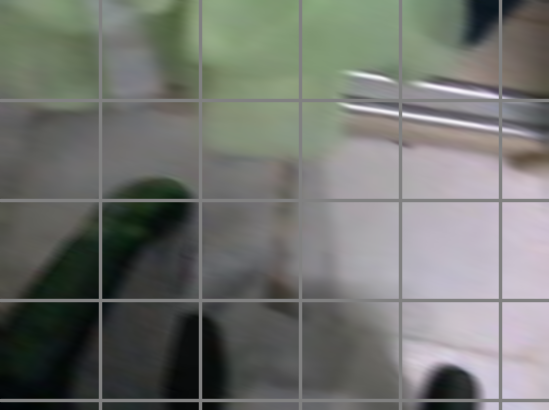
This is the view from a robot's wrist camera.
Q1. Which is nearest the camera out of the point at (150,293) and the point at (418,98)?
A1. the point at (150,293)

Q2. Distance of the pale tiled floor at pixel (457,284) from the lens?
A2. 70.6 centimeters

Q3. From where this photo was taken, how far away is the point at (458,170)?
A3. 71.8 centimeters

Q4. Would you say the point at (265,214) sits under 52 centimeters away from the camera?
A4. no

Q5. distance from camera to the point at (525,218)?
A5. 71.9 centimeters

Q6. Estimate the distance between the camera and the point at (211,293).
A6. 69.2 centimeters

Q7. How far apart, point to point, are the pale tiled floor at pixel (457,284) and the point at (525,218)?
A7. 12.7 centimeters

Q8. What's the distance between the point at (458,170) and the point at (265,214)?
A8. 25.0 centimeters

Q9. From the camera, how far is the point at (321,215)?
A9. 70.4 centimeters

